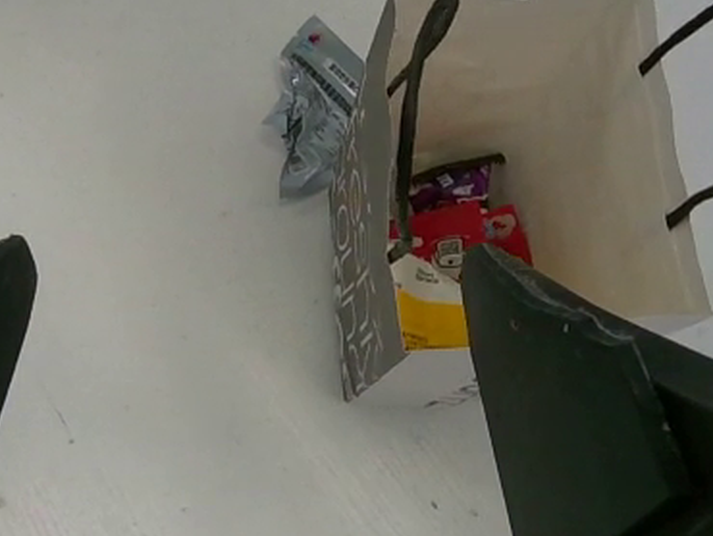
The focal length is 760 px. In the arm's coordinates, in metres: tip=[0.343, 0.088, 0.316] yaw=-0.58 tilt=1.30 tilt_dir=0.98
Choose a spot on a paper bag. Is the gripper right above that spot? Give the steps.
Paper bag: at (538, 89)
Going straight down, the gripper lands at: (251, 420)
Gap right in the picture ~ 0.128 m
Gap up in the picture ~ 0.128 m
Picture right, in the arm's axes = (cos(yaw), sin(yaw)) = (cos(-0.58), sin(-0.58)) = (0.836, -0.548)
Picture up, in the arm's axes = (-sin(yaw), cos(yaw)) = (0.548, 0.836)
Move = gap right * picture right + gap up * picture up = 0.128 * (0.836, -0.548) + 0.128 * (0.548, 0.836) = (0.177, 0.037) m
Goal = tip + move = (0.343, 0.088) + (0.177, 0.037) = (0.520, 0.125) m
Distance to move = sqrt(0.177**2 + 0.037**2) = 0.181 m
Lined up (within 0.02 m)? 0.181 >= 0.02, so no
